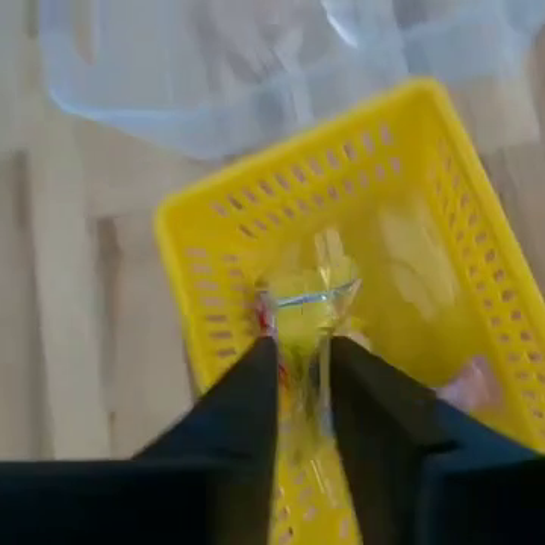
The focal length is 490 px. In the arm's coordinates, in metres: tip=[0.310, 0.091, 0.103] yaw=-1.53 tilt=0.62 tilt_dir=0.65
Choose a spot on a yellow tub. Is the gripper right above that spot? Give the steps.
Yellow tub: pixel (497, 303)
Going straight down, the gripper lands at: (388, 351)
Offset right in the image ≈ 0.042 m
Offset up in the image ≈ 0.017 m
Image right, in the arm's axes = (cos(yaw), sin(yaw)) = (cos(-1.53), sin(-1.53)) = (0.041, -0.999)
Image up, in the arm's axes = (-sin(yaw), cos(yaw)) = (0.999, 0.041)
Move = offset right · image right + offset up · image up = 0.042 · (0.041, -0.999) + 0.017 · (0.999, 0.041) = (0.019, -0.041) m
Target = tip + move = (0.310, 0.091) + (0.019, -0.041) = (0.329, 0.050) m
Length of the move = √(0.019² + (-0.041)²) = 0.045 m
Lined up (within 0.02 m)? 0.045 ≥ 0.02, so no
